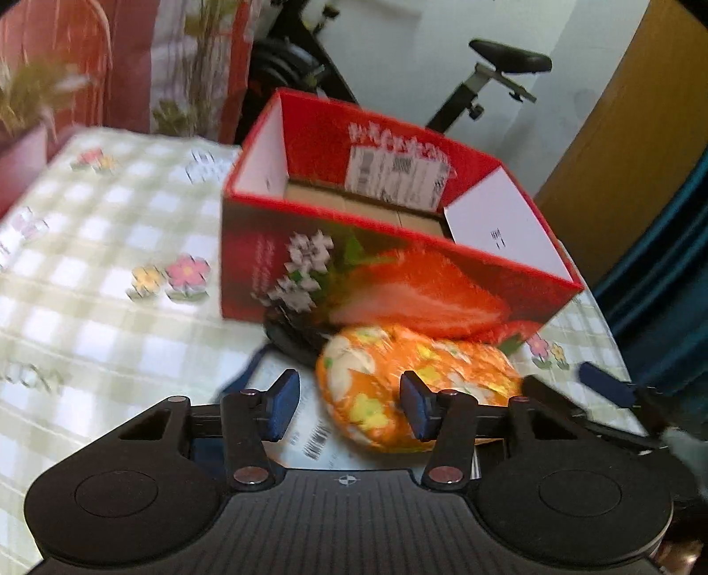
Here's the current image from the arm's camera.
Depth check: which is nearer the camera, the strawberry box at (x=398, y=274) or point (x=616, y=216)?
The strawberry box at (x=398, y=274), I think.
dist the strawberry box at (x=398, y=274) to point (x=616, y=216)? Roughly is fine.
Roughly 751 millimetres in a straight line.
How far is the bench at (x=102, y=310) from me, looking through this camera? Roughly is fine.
The camera is 233 millimetres from the bench at (x=102, y=310).
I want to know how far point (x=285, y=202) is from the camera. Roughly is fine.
I'd say 185 millimetres.
